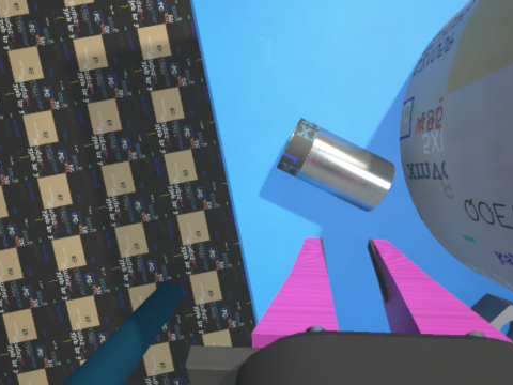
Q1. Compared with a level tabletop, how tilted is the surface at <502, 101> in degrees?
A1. 88°

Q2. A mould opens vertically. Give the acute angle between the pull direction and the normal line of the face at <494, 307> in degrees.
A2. 90°

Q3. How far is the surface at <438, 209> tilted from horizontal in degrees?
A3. 88°

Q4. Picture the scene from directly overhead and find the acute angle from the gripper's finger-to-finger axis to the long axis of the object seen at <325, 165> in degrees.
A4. 24°

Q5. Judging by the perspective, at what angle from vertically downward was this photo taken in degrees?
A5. 2°

